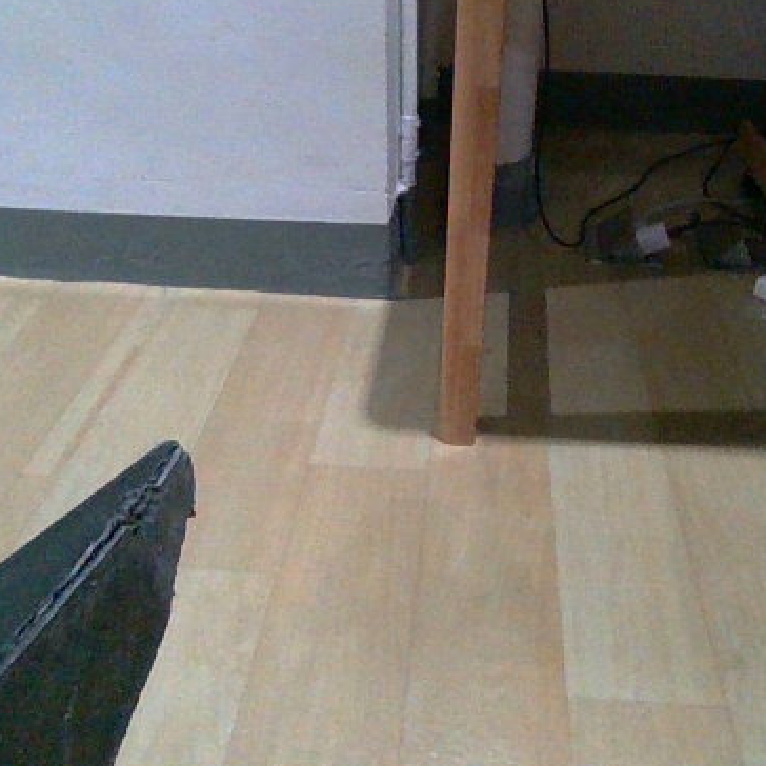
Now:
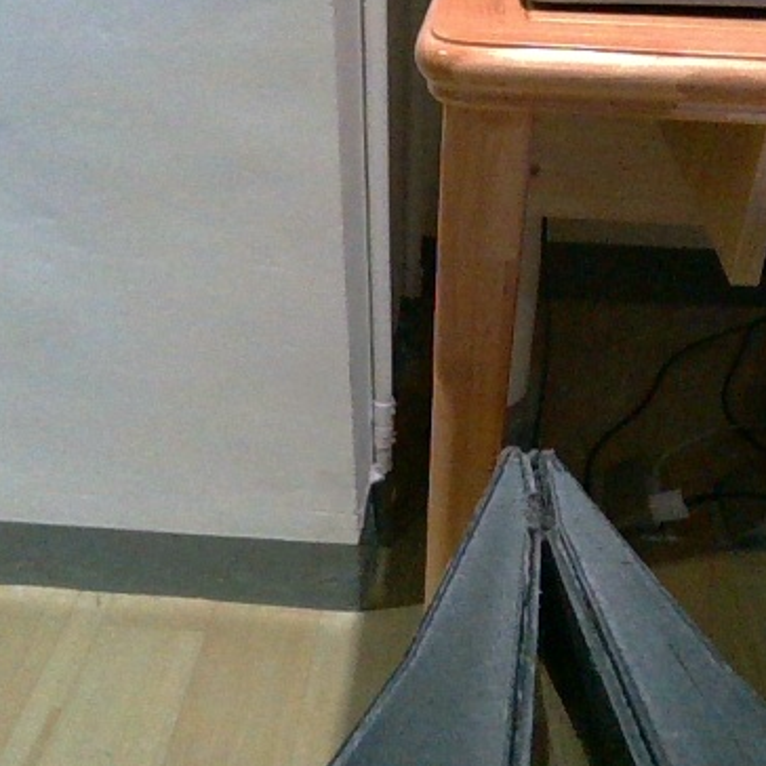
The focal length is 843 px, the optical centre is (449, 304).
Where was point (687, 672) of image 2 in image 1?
on the gripper
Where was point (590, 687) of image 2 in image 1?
on the gripper
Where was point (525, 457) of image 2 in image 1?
on the gripper
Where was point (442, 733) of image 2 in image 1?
on the gripper
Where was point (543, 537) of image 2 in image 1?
on the gripper
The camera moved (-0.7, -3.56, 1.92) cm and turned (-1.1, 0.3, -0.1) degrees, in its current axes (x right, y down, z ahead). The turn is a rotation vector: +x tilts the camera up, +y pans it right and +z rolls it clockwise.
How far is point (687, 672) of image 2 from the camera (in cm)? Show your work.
Match in image 1: it moves with the camera, so can't triangulate
Depth ≈ 6.6 cm
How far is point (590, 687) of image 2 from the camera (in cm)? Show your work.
Match in image 1: it moves with the camera, so can't triangulate
Depth ≈ 7.1 cm
